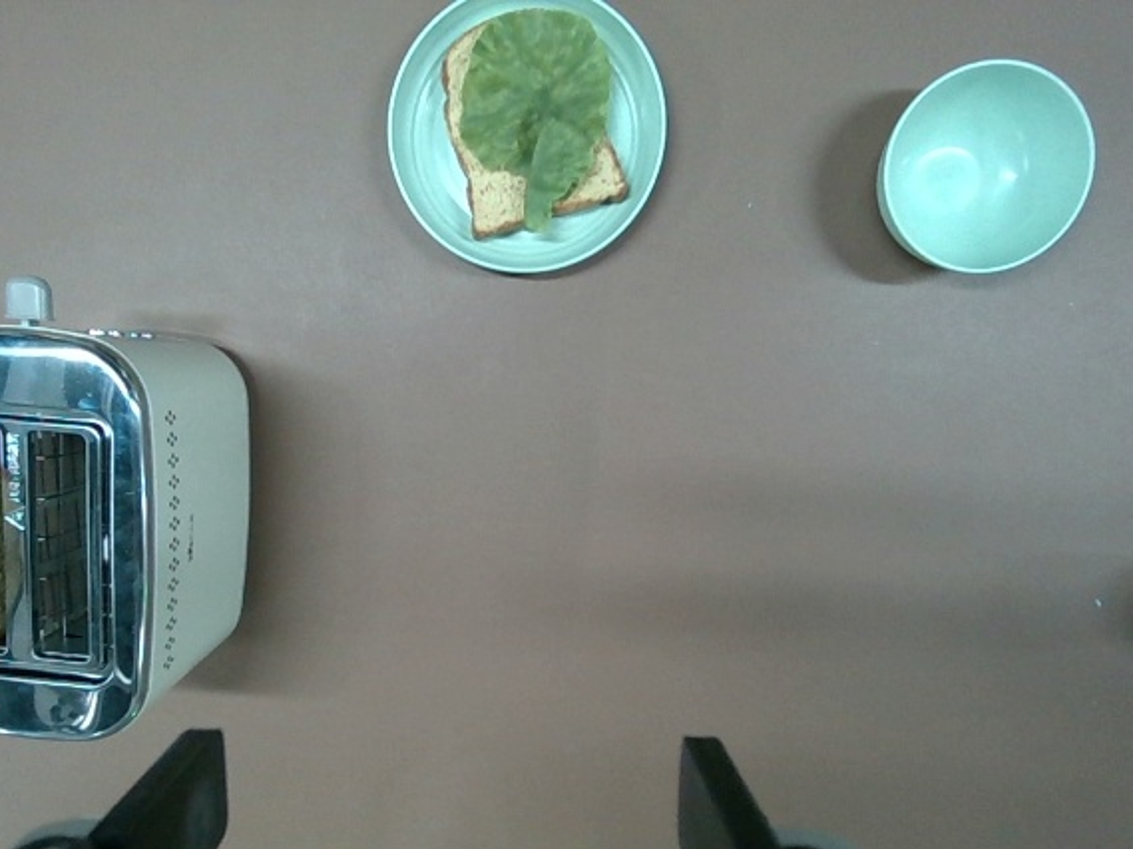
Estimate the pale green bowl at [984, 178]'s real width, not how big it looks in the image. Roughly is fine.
It's about 13 centimeters across.
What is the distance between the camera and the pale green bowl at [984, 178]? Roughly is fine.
55 centimeters, roughly.
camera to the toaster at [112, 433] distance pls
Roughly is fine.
Somewhere near 44 centimeters.
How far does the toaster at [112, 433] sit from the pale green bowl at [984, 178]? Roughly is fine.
Close to 61 centimeters.
